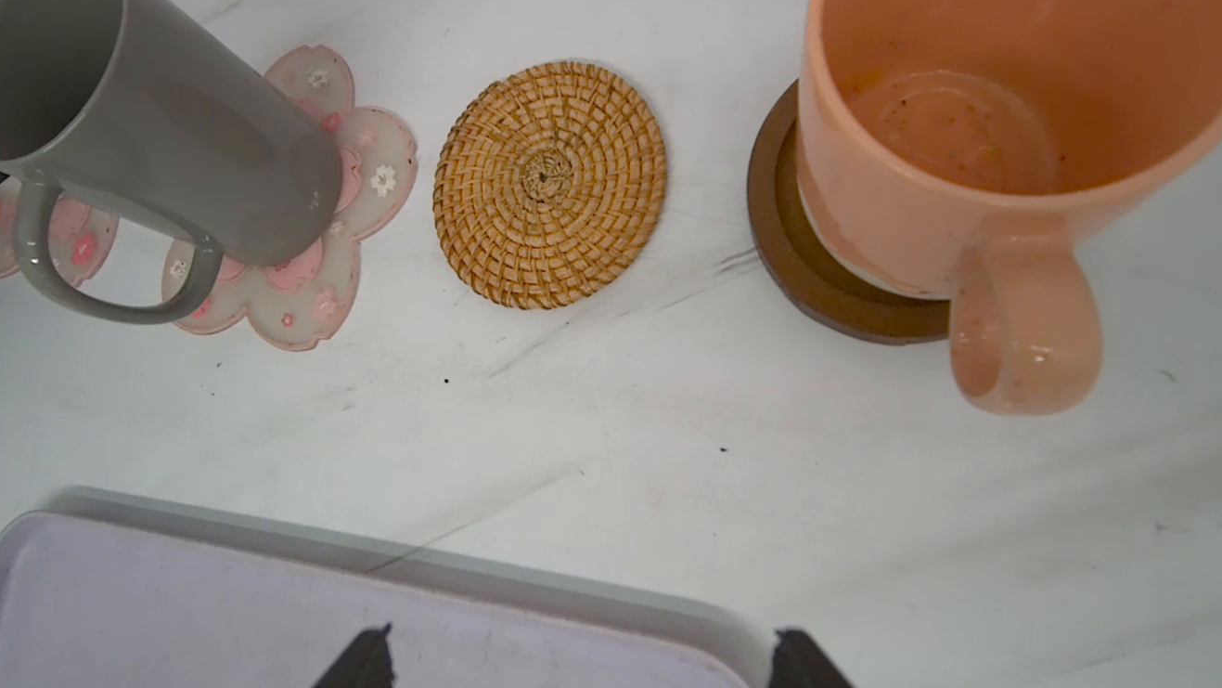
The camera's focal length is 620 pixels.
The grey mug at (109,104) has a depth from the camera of 20.1cm.
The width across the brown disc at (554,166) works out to 10.6cm.
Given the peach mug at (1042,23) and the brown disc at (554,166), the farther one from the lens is the brown disc.
